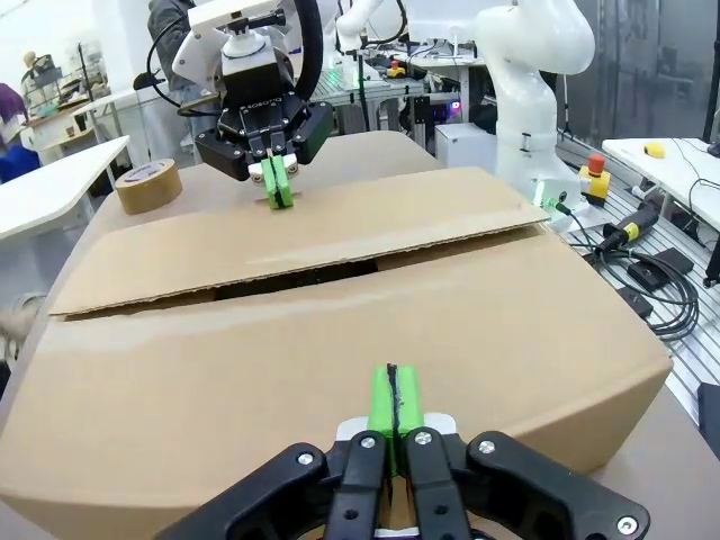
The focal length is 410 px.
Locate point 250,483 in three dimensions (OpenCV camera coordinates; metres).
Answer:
(-0.026, 0.051, 0.087)

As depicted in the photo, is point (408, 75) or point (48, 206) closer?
point (48, 206)

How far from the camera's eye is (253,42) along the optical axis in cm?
30.9

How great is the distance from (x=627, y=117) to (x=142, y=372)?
3.697m

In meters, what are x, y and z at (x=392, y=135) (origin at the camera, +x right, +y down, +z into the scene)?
(0.068, -0.270, 0.762)

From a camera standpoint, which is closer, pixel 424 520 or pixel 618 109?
pixel 424 520

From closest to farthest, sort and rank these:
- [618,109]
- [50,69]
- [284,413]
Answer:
[284,413] < [618,109] < [50,69]

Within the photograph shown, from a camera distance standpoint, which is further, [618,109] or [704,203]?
[618,109]

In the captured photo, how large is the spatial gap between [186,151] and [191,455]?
4.436 metres

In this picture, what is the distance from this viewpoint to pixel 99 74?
3234 millimetres

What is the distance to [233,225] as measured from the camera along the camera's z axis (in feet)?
0.945

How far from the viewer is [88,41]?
2.997 m

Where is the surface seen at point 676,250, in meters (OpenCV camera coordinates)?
(0.598, -0.044, 0.595)

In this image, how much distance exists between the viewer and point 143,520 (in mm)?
135

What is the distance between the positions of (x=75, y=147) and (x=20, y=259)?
144.2 centimetres

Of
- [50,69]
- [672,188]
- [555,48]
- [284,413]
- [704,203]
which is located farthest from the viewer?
[50,69]

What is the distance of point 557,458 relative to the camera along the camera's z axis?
0.165 meters

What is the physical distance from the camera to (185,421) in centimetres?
15.9

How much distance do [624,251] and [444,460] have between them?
68.1cm

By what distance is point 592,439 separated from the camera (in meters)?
0.168

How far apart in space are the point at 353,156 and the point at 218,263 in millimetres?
493

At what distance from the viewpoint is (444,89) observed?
2.462 m

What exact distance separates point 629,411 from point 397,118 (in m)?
2.353
